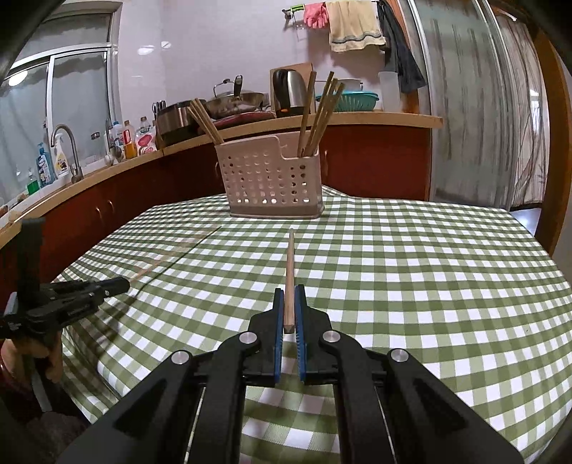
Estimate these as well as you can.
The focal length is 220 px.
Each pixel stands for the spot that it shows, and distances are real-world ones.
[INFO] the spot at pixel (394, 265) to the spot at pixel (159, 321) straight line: 273 mm.
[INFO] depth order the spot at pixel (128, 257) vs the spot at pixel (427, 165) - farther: The spot at pixel (427, 165).
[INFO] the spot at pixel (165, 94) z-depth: 1283 mm.
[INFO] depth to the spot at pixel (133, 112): 1082 mm.
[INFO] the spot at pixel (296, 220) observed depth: 374 mm.
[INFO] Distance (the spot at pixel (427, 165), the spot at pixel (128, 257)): 819 mm.
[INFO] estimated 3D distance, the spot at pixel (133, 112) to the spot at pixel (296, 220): 1602 mm.
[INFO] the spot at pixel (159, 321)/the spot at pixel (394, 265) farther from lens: The spot at pixel (394, 265).
